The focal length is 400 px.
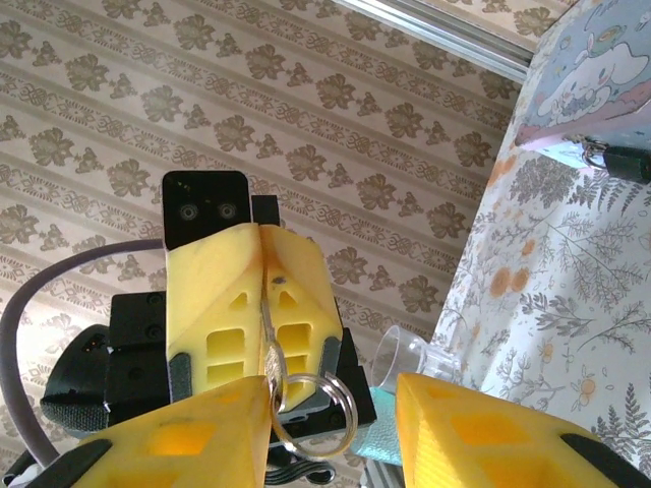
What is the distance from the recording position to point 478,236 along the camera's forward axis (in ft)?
1.954

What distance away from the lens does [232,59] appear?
70.1 centimetres

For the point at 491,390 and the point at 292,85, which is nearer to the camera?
the point at 491,390

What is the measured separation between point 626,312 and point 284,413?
28.2 centimetres

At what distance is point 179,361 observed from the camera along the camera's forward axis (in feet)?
0.348

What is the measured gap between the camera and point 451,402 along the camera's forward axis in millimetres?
75

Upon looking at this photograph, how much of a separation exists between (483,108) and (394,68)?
182 millimetres

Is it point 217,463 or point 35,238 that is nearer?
point 217,463

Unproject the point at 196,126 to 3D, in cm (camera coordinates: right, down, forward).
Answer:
(-22.9, -20.4, 68.8)

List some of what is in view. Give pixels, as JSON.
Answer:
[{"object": "key ring", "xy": [317, 413]}]

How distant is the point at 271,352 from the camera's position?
0.108m

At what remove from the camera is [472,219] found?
2.356 feet

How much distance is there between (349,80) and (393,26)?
0.438ft

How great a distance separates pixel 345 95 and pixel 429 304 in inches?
15.89

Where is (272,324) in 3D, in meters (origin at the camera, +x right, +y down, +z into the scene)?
(-0.015, 0.022, 0.106)

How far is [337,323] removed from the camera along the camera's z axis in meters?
0.117

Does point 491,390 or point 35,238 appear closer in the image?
point 491,390

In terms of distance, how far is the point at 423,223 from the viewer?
0.711 metres
